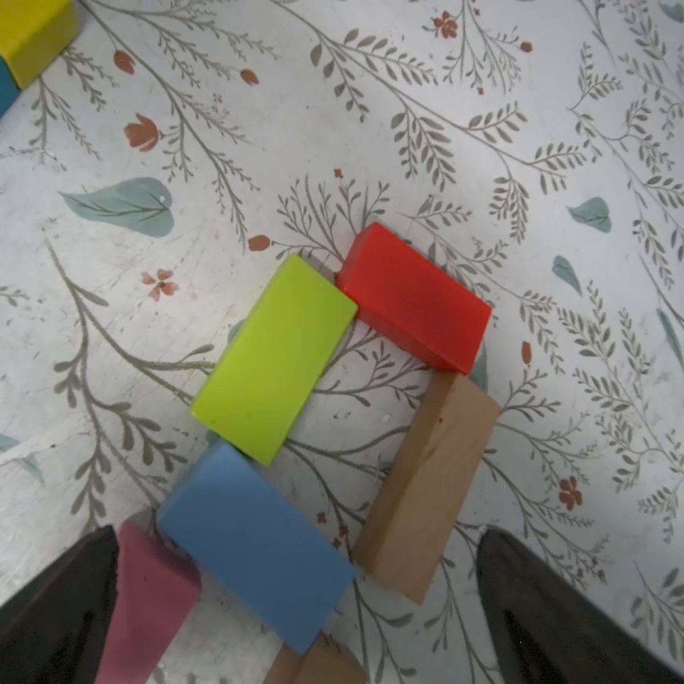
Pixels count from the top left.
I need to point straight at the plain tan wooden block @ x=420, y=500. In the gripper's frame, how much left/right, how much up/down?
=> Right 4.1 cm, down 2.2 cm
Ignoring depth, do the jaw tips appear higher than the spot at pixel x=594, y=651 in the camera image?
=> Yep
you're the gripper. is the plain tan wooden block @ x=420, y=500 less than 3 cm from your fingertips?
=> Nope
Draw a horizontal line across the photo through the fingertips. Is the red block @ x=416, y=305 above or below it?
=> Above
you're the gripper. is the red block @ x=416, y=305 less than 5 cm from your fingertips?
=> Nope
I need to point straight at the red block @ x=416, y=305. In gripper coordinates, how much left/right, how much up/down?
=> Right 4.1 cm, up 3.3 cm
